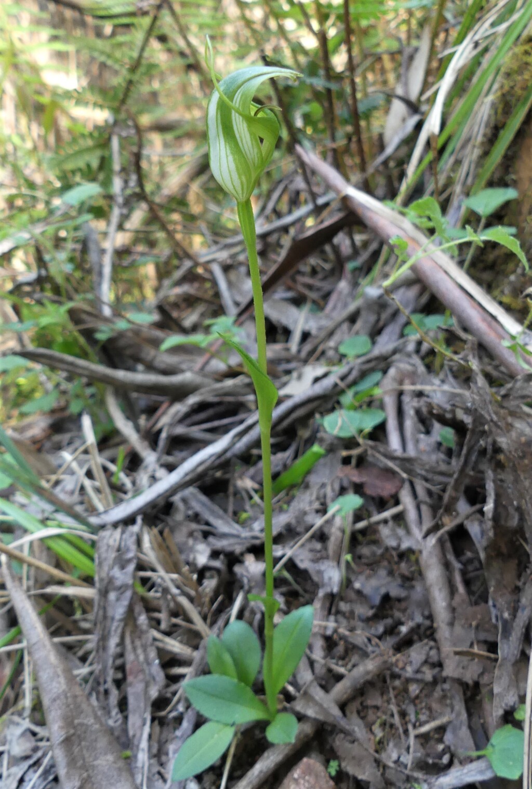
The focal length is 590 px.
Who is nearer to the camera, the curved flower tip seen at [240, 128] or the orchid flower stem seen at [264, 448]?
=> Between the curved flower tip seen at [240, 128] and the orchid flower stem seen at [264, 448], the one more in the foreground is the curved flower tip.
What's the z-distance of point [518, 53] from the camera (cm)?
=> Point [518, 53] lies at roughly 31.2 cm from the camera.
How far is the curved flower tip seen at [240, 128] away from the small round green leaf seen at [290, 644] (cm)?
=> From the curved flower tip seen at [240, 128] to the small round green leaf seen at [290, 644] it is 19.7 cm.
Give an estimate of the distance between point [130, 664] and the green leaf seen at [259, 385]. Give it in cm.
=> The straight-line distance between point [130, 664] and the green leaf seen at [259, 385] is 16.1 cm.
